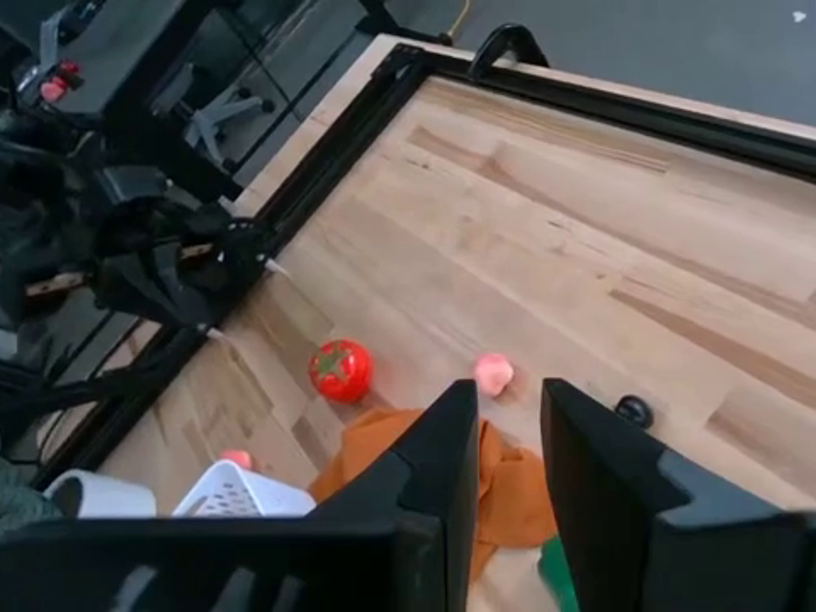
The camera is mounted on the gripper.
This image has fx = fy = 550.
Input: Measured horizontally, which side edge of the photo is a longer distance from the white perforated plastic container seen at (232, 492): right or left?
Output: right
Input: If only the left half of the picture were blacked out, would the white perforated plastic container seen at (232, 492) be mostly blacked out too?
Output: yes
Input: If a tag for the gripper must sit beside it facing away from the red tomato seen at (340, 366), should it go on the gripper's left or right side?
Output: right
